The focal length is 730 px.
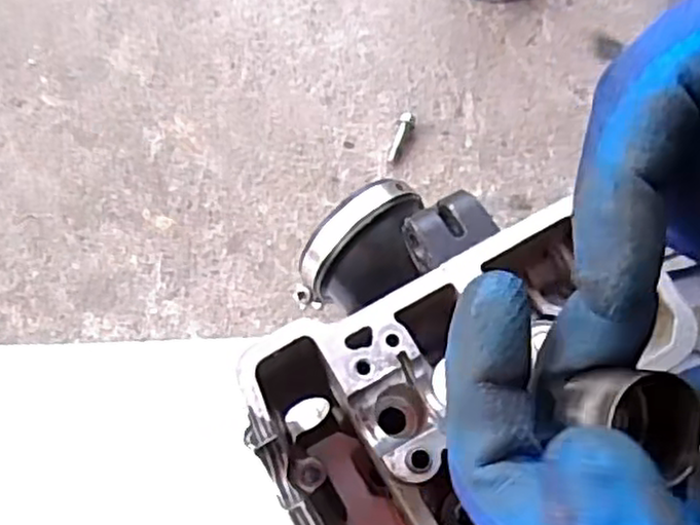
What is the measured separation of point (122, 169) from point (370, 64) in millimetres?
147

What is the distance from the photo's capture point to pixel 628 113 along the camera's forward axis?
0.156 metres

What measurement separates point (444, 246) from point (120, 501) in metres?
0.194

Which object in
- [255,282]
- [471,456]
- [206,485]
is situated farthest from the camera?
[255,282]

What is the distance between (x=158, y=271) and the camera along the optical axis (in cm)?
37.3

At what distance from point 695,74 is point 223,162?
0.277 m

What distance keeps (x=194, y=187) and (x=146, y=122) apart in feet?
0.152

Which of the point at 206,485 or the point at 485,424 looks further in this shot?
the point at 206,485

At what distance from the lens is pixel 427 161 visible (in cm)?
40.1

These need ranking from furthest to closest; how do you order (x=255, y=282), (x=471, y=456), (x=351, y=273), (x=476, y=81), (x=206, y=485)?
1. (x=476, y=81)
2. (x=255, y=282)
3. (x=206, y=485)
4. (x=351, y=273)
5. (x=471, y=456)

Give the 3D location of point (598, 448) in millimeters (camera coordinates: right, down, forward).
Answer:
(40, 30, 119)

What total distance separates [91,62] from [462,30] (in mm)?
206

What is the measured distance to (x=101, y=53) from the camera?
1.336ft

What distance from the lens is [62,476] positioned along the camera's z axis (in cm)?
32.8

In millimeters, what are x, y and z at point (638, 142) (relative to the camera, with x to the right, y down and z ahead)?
(57, -24, 154)

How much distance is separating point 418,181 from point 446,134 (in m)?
0.031

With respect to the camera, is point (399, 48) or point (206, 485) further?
point (399, 48)

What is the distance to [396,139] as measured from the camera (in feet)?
1.311

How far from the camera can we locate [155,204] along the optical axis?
383mm

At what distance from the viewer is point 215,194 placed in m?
0.388

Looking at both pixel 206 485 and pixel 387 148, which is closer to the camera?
pixel 206 485

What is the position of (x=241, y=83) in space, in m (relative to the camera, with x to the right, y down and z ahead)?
(-0.061, -0.098, 0.408)

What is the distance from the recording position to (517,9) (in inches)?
16.95
